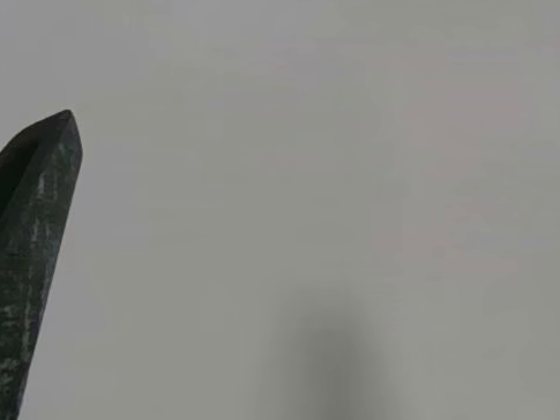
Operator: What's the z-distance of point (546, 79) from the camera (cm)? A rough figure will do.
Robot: 28
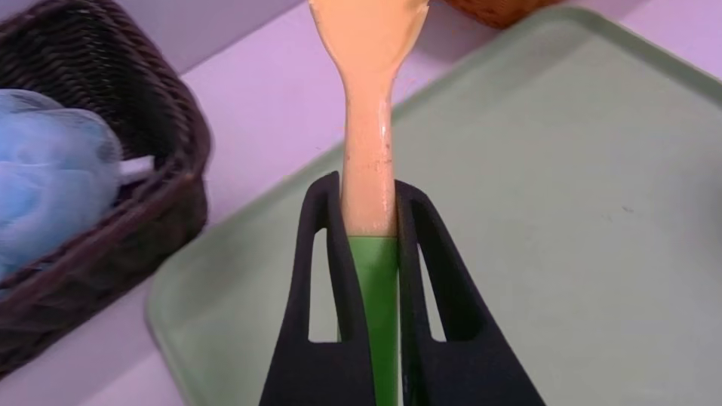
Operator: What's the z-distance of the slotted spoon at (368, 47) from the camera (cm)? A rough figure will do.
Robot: 11
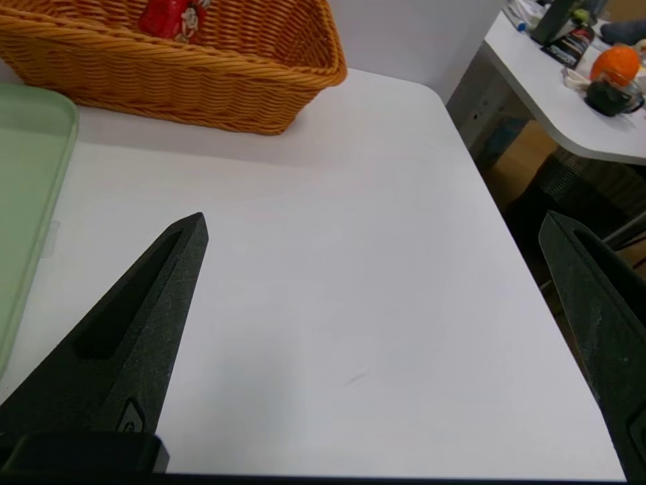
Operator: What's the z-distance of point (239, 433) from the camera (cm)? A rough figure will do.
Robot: 25
